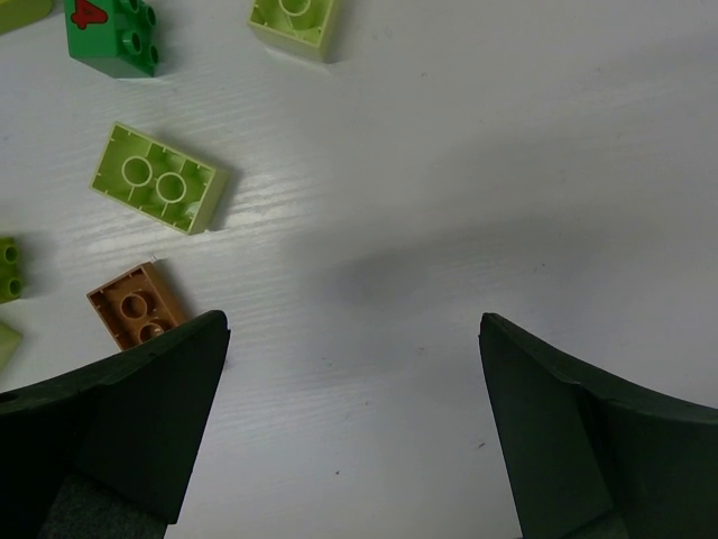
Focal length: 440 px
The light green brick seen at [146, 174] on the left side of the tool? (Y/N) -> Y
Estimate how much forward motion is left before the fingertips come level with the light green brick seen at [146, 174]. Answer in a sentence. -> The forward offset of the light green brick seen at [146, 174] from the gripper's fingertips along the tool axis is 7.6 centimetres.
